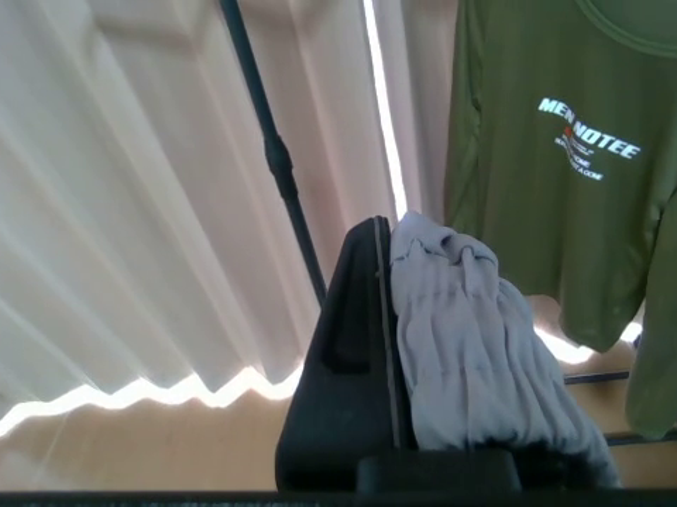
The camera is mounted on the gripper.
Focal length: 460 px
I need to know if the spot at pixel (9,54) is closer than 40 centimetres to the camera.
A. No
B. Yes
A
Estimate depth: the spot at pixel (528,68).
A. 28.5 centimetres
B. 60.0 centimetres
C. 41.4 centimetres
B
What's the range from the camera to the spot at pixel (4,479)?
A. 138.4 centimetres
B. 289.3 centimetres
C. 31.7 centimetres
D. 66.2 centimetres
A
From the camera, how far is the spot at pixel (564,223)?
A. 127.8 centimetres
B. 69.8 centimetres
B
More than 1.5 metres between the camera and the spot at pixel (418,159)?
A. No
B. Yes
A
